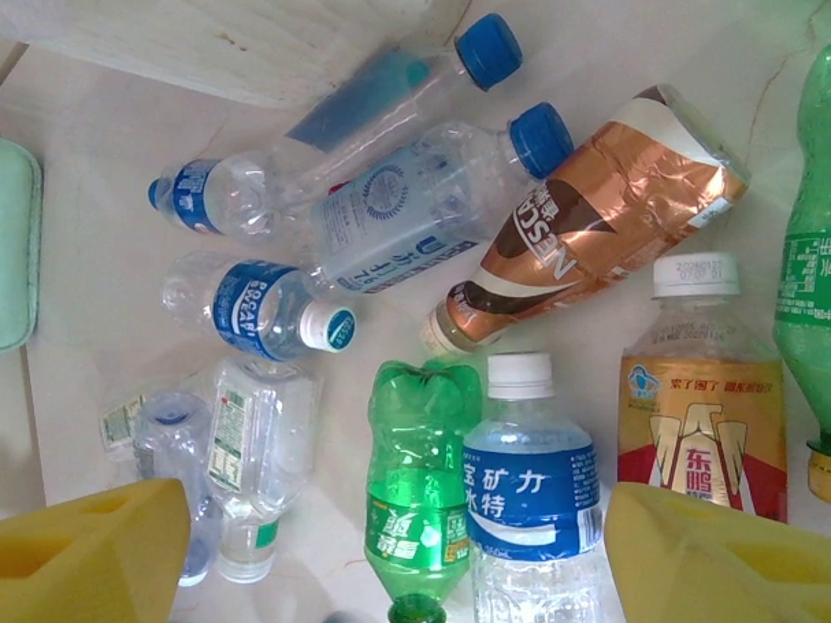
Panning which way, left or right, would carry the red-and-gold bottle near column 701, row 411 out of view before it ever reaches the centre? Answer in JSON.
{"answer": "left"}

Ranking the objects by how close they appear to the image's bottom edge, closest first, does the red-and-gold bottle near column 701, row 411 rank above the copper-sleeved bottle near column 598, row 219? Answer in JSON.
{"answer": "yes"}

